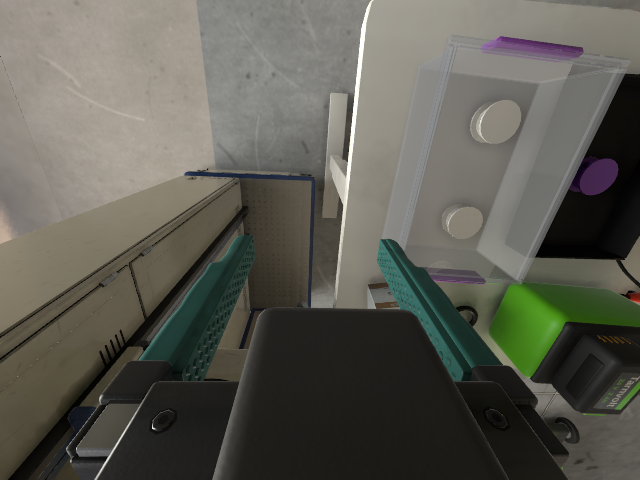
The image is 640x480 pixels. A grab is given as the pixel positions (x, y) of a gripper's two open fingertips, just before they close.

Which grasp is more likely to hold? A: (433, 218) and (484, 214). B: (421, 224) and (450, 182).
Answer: A

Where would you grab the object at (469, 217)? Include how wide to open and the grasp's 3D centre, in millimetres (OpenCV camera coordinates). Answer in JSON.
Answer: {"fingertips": [[443, 237], [475, 199]], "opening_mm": 73, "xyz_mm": [220, -33, 406]}

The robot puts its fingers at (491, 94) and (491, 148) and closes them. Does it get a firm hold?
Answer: Yes

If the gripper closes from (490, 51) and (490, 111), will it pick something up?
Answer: No

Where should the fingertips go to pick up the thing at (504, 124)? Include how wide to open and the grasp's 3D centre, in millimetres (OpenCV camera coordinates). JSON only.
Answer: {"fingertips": [[484, 151], [497, 92]], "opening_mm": 73, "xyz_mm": [233, -160, 350]}

